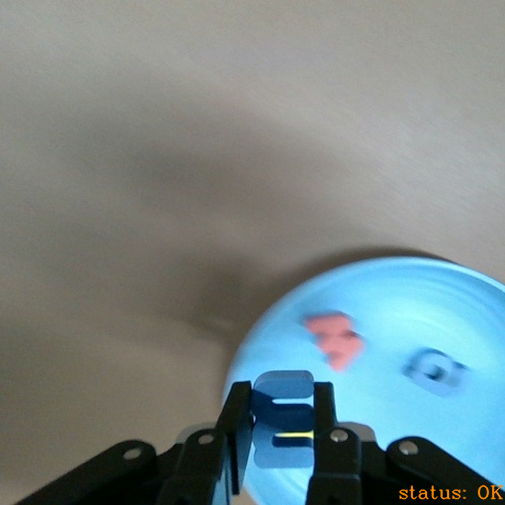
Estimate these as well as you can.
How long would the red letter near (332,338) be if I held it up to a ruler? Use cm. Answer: 3.4 cm
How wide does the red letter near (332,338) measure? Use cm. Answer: 2.3 cm
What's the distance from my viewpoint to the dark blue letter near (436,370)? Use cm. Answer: 24.3 cm
